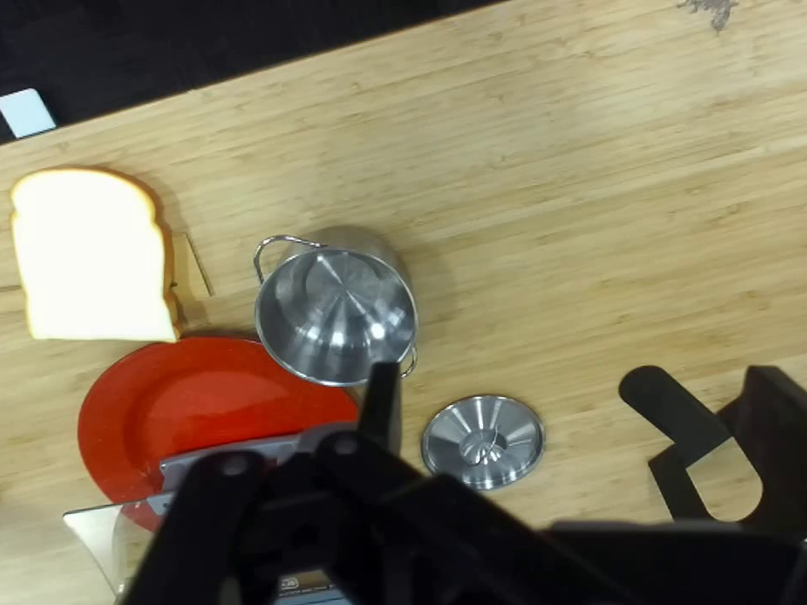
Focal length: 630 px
### How wide does the steel pot measure? Tell me briefly.
The width of the steel pot is 121 millimetres.

### How wide does the bread slice measure? Tell me briefly.
The width of the bread slice is 109 millimetres.

### Report the point-to-point distance between the steel lid located at (483,440) and the bread slice located at (93,258). Use a full sentence.
The straight-line distance between the steel lid located at (483,440) and the bread slice located at (93,258) is 371 millimetres.

### Which has the lower depth value, the steel lid or the bread slice? Use a full sentence.
Of the bread slice and the steel lid, the one nearer the lens is the bread slice.

### From this vantage point, how far off is the steel pot? Use a full sentence.
Looking through the camera, the steel pot is about 528 millimetres away.

